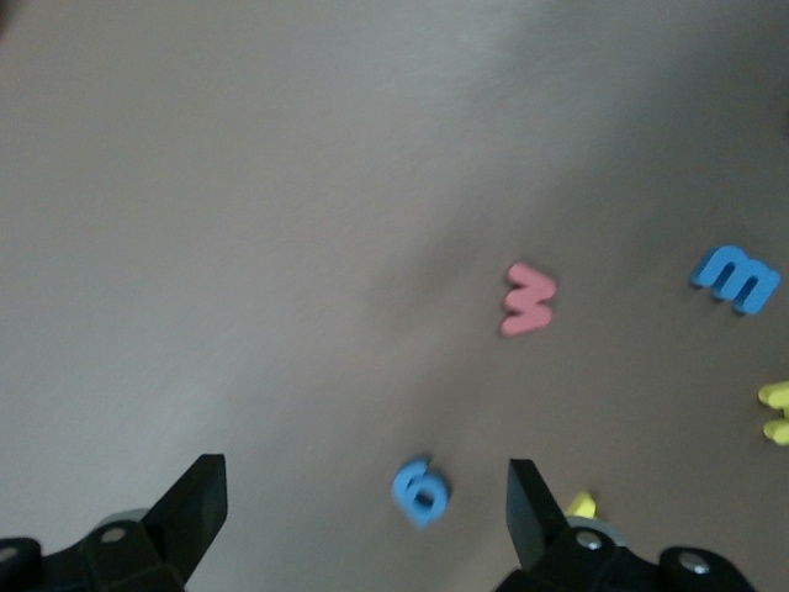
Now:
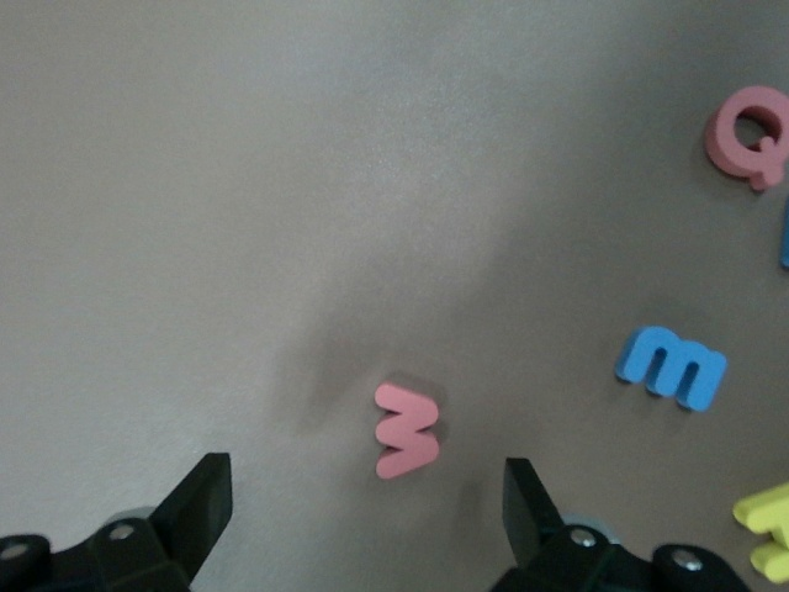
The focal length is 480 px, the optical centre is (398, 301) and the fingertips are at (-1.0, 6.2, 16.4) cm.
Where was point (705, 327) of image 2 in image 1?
[768, 251]
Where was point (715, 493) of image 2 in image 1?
[748, 379]
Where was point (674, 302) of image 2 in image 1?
[747, 230]
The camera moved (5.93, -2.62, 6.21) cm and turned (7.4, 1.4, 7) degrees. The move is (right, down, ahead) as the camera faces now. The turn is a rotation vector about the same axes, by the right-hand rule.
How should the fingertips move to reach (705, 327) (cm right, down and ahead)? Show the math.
Match in image 1: (768, 251)
Lens distortion: small
Corrected for the turn = (768, 251) rotated by (-7.4, -1.4, -7) degrees = (741, 271)
Disparity in y = 271 - 327 = -56 px
Pixels from centre = 271 - 301 = -30 px
Depth = (focal length × move down - pixels from centre × move ahead) / disparity = (480 × (-2.62) - (-30) × 6.21) / (-56) = (-1257.6 - (-186.3)) / (-56) = -1071.3 / (-56) = 19.1 cm
Right of the camera ≈ 12.4 cm
Down from the camera ≈ 1.1 cm
Offset = (right, down, depth) - fingertips = (12.4, 1.1, 19.1) - (-1.0, 6.2, 16.4) = (13.4, -5.1, 2.7) cm
If I closed now, would that point be between the fingertips? no
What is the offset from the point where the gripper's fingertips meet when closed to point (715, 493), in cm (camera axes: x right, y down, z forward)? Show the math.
Match in image 1: (748, 379)
Lens distortion: small
Corrected for the turn = (748, 379) rotated by (-7.4, -1.4, -7) degrees = (749, 399)
Disparity in y = 399 - 493 = -94 px
Pixels from centre = 399 - 301 = 98 px
Depth = (focal length × move down - pixels from centre × move ahead) / disparity = (480 × (-2.62) - 98 × 6.21) / (-94) = (-1257.6 - 608.58) / (-94) = -1866.18 / (-94) = 19.9 cm
Right of the camera ≈ 13.3 cm
Down from the camera ≈ 8.1 cm
Offset = (right, down, depth) - fingertips = (13.3, 8.1, 19.9) - (-1.0, 6.2, 16.4) = (14.3, 1.9, 3.5) cm
If I closed now, would that point be between the fingertips? no
